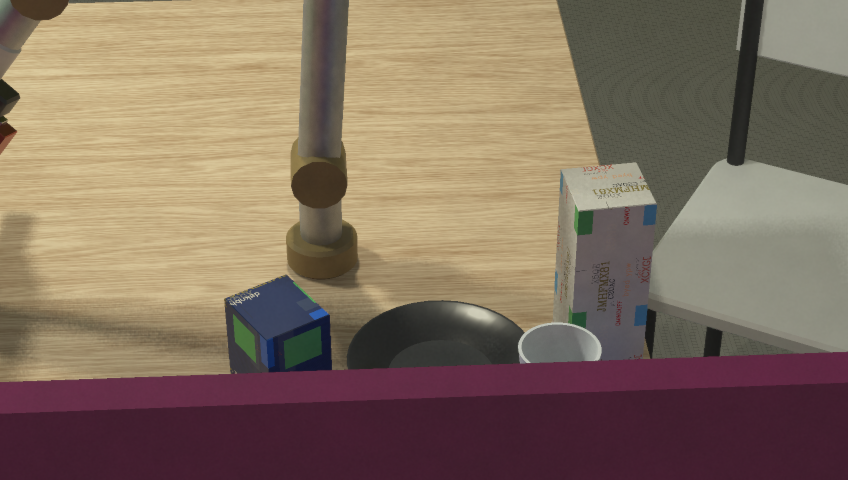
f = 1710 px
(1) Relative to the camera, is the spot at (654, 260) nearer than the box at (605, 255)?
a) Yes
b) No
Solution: b)
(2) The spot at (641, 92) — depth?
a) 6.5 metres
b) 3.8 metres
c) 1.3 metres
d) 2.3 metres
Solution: b)
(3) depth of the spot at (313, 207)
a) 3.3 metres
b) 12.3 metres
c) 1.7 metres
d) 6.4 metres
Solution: c)
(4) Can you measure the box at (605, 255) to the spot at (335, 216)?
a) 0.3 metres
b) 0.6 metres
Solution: a)
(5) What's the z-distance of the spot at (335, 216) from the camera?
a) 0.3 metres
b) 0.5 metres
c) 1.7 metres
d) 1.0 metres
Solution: c)
